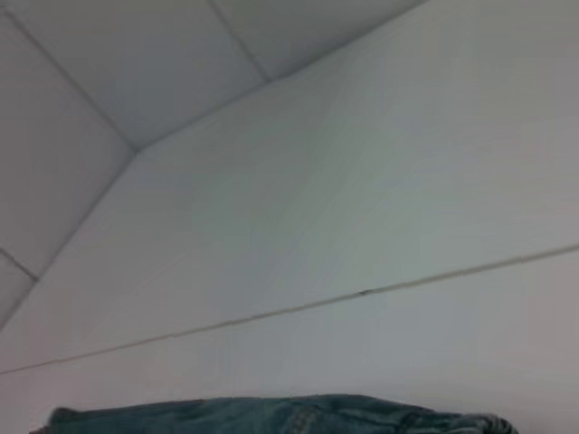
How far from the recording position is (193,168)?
2.982 ft

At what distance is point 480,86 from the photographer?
557 millimetres

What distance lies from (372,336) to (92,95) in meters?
0.86

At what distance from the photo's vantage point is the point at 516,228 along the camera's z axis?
0.38 meters

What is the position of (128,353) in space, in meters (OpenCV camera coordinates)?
(-0.177, 0.144, 0.586)

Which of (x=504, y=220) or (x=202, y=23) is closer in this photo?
(x=504, y=220)

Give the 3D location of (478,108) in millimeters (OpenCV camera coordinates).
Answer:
(176, -106, 530)

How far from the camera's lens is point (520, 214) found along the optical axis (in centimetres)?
38.9

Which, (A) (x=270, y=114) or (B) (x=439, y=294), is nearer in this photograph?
(B) (x=439, y=294)

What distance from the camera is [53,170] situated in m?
1.02

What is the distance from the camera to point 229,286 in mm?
563

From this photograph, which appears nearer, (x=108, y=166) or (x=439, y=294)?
(x=439, y=294)

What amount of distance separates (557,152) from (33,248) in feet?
2.85

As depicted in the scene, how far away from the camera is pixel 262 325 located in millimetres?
475

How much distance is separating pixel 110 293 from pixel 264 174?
26.4cm

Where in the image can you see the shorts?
(289,419)

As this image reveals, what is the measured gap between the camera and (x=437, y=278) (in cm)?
39.0

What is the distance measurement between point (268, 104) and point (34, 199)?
45.6 cm
